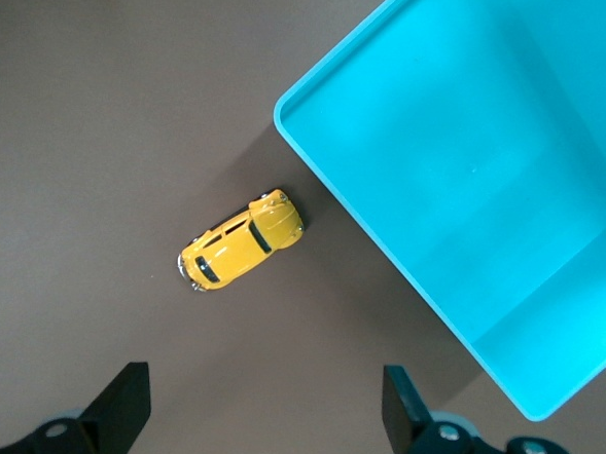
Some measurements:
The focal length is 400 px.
Prompt: What is the direct line distance between the surface at x=45, y=438 and the surface at x=458, y=19? Report lengths in cm. Leave out the unit.
Response: 38.4

Prompt: i need the depth for the surface at x=458, y=19
Report lengths in cm. Leave out the unit.
Response: 33.6

Prompt: Measure the straight-line distance from the surface at x=141, y=34 to the surface at x=517, y=63. Report lengths in cm. Leave out the unit.
Response: 31.6

Prompt: Tell me the distance from the viewpoint to the surface at x=141, y=34. Report lengths in cm. Leave out the unit.
Response: 30.0

Prompt: I'd like the distance from the camera to the surface at x=523, y=150. Report lengths in cm. Leave out the unit.
Response: 37.0

Prompt: Now find how far the surface at x=177, y=58 is from the surface at x=204, y=427. Report lengths in cm. Leave out the unit.
Response: 33.3

Prompt: depth of the surface at x=177, y=58
Report lengths in cm. Leave out the unit.
Response: 30.8

